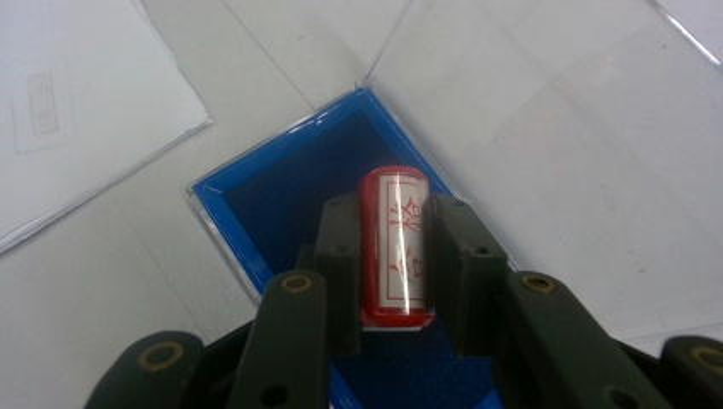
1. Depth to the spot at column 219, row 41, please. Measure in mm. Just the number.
177
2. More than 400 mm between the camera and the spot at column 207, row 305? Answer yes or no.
No
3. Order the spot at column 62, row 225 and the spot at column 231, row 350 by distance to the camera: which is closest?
spot at column 231, row 350
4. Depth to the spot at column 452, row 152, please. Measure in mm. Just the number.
172
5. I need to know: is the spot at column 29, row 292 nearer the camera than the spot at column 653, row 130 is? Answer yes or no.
Yes
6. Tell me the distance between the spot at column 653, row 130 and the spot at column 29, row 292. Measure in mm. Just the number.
286
